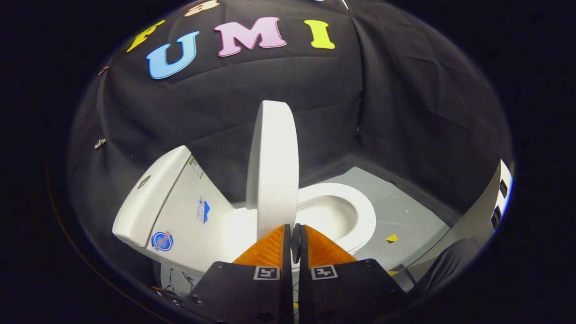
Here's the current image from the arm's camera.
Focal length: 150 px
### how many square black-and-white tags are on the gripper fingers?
two

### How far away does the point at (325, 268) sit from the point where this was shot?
approx. 61mm

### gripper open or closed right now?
It's closed or very nearly so, with the two fingers close together.

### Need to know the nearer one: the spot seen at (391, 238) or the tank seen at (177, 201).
the tank

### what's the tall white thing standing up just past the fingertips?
the raised toilet lid

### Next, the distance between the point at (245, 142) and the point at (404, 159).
approx. 1015mm

